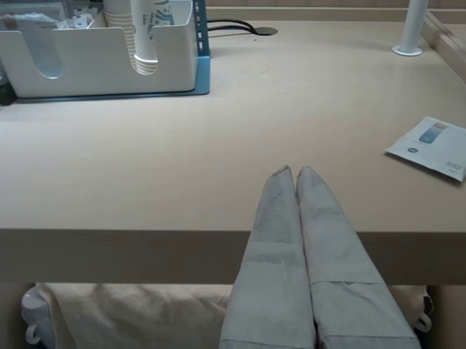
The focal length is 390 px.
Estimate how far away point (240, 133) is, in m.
0.52
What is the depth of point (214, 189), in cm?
43.3
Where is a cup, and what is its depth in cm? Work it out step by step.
Location: (151, 18)
Edges: (134, 26), (174, 21)
Span in the image = √((174 − 134)² + (26 − 21)²) = 40 px
True span ≈ 5.5 cm
Distance = focal length × true span / span in the image = 390 × 5.5 / 40 = 53.6 cm
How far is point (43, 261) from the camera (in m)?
0.43
